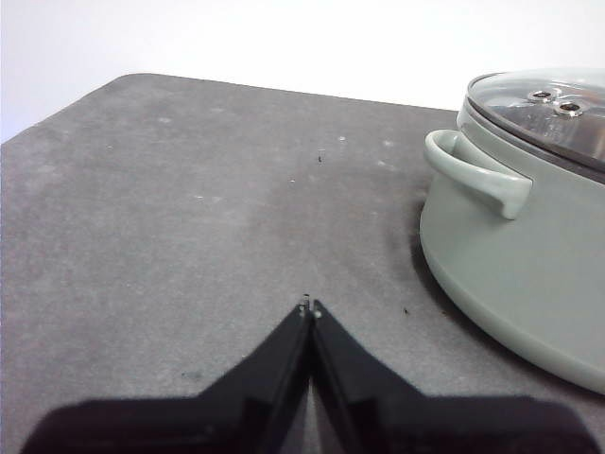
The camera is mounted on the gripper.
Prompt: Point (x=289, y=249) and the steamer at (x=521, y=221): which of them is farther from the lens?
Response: Point (x=289, y=249) is further away.

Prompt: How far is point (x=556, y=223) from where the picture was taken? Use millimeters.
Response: About 221 mm.

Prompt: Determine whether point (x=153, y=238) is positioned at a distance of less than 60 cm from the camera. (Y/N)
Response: Y

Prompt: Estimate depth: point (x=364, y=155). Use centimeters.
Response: It's about 54.4 cm away.

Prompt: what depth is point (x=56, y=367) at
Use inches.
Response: 9.5 in, roughly.

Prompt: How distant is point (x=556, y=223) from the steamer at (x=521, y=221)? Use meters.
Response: About 0.018 m apart.

